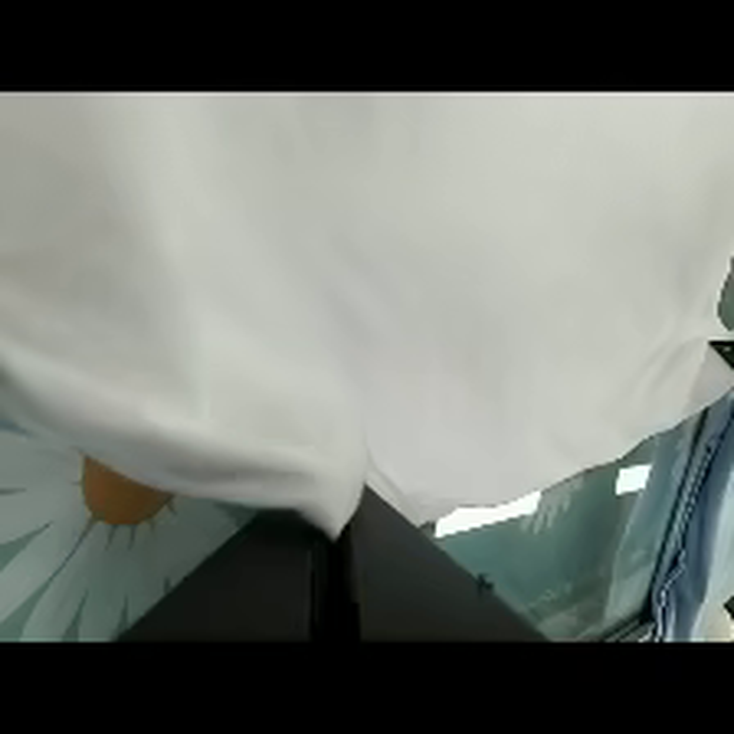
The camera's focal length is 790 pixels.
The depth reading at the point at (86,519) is 21.3 cm.
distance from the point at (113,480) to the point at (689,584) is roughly 71.6 cm
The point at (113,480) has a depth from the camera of 21.7 cm.
